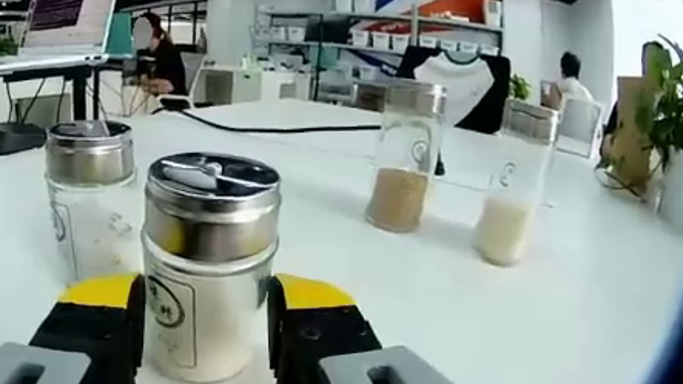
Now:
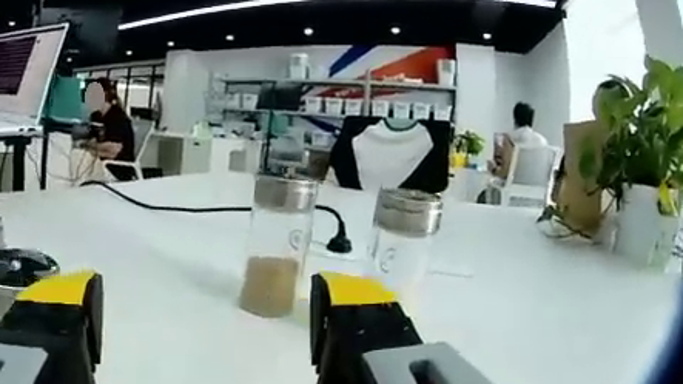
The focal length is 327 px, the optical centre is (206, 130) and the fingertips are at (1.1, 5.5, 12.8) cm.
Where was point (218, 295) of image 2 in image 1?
[338, 210]
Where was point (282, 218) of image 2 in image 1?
[404, 128]
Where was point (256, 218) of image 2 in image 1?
[382, 126]
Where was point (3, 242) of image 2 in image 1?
[133, 162]
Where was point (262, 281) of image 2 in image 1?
[391, 195]
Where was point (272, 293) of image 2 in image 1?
[400, 208]
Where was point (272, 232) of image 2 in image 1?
[393, 143]
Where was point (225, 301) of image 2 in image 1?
[349, 216]
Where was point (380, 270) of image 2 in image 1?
[498, 185]
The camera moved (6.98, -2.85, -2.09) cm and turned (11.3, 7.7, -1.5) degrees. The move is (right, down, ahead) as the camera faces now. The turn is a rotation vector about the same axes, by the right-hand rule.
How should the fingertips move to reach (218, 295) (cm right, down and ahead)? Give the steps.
Same point in image 1: (338, 210)
Lens distortion: too large to triangulate
Depth by eye ≈ 27.9 cm
Right of the camera ≈ 1.1 cm
Down from the camera ≈ 15.5 cm
From the fingertips = (right, down, depth) − fingertips = (1.1, 15.5, 27.9) − (1.1, 5.5, 12.8) = (0.0, 10.0, 15.1) cm
Would closing now pinch that exact spot? no
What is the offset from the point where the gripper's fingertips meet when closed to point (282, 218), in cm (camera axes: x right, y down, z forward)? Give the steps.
Same point in image 1: (404, 128)
Lens distortion: too large to triangulate
Depth by eye ≈ 24.3 cm
Right of the camera ≈ 6.0 cm
Down from the camera ≈ 6.8 cm
From the fingertips = (right, down, depth) − fingertips = (6.0, 6.8, 24.3) − (1.1, 5.5, 12.8) = (4.9, 1.3, 11.5) cm
Would closing now pinch that exact spot? no
